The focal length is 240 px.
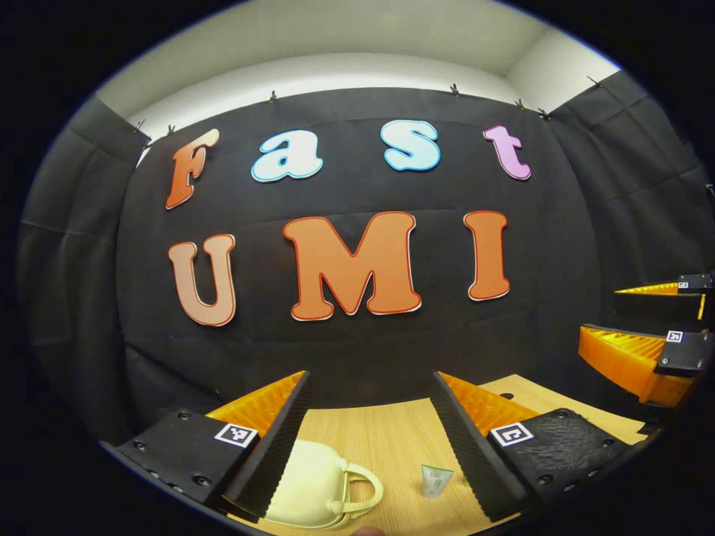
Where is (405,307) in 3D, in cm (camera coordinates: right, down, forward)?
(13.0, 12.3, 62.1)

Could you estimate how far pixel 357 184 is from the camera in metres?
0.628

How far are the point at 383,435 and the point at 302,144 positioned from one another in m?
0.985

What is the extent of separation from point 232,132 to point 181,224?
40.7 centimetres

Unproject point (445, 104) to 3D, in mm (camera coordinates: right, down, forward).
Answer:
(315, -702, 635)

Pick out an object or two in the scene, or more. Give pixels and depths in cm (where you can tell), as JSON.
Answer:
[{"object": "wooden table", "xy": [379, 435], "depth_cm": 47.7}, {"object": "small cream suitcase", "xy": [312, 487]}, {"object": "small skin care tube", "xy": [436, 480]}]

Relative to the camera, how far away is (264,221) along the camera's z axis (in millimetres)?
615

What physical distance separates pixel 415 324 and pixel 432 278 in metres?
0.158

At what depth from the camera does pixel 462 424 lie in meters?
0.073

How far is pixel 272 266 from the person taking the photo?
2.005 ft

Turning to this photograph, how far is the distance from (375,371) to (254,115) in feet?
3.508

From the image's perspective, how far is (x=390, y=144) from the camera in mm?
634

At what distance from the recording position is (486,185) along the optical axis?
0.637 metres

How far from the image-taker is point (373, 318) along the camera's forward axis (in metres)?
0.626

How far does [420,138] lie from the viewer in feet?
2.075
